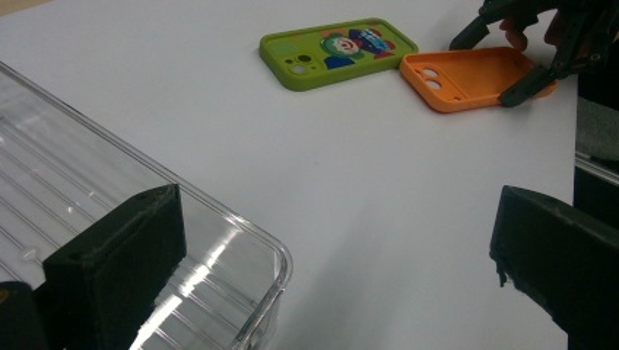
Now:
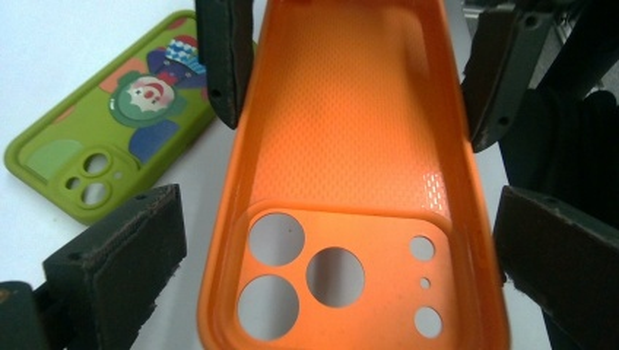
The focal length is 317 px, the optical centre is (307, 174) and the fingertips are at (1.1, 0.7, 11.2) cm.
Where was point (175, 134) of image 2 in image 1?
[352, 65]
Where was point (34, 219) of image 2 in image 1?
[257, 73]
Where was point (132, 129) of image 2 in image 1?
[329, 54]
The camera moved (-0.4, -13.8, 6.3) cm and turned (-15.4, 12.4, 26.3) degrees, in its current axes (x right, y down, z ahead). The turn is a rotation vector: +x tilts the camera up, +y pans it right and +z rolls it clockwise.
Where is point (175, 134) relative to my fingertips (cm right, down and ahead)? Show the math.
In image 1: (352, 65)
Lens distortion: small
Without the rotation = (352, 65) rotated by (15.4, -12.4, -26.3) degrees = (204, -36)
Shift in y = -36 - 134 = -170 px
Pixels from centre = -36 - 174 = -210 px
Depth = (focal length · move down - pixels from centre · move ahead) / shift = (317 · (-13.8) - (-210) · 6.3) / (-170) = (-4374.6 - (-1323)) / (-170) = -3051.6 / (-170) = 18.0 cm
Right of the camera = (x - centre x) · depth / focal length = (175 - 307) · 18.0 / 317 = -7.5 cm
Down from the camera = (y - centre y) · depth / focal length = (134 - 174) · 18.0 / 317 = -2.3 cm
From the fingertips = (right, down, depth) - fingertips = (-7.5, -2.3, 18.0) - (1.1, 0.7, 11.2) = (-8.6, -3.0, 6.8) cm
Between the fingers? no
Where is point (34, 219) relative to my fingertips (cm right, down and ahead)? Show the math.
In image 1: (257, 73)
Lens distortion: small
Without the rotation = (257, 73) rotated by (15.4, -12.4, -26.3) degrees = (102, 17)
Shift in y = 17 - 219 = -202 px
Pixels from centre = 17 - 174 = -157 px
Depth = (focal length · move down - pixels from centre · move ahead) / shift = (317 · (-13.8) - (-157) · 6.3) / (-202) = (-4374.6 - (-989.1)) / (-202) = -3385.5 / (-202) = 16.8 cm
Right of the camera ≈ -14.7 cm
Down from the camera ≈ 2.4 cm
From the fingertips = (right, down, depth) - fingertips = (-14.7, 2.4, 16.8) - (1.1, 0.7, 11.2) = (-15.8, 1.7, 5.6) cm
Between the fingers? no
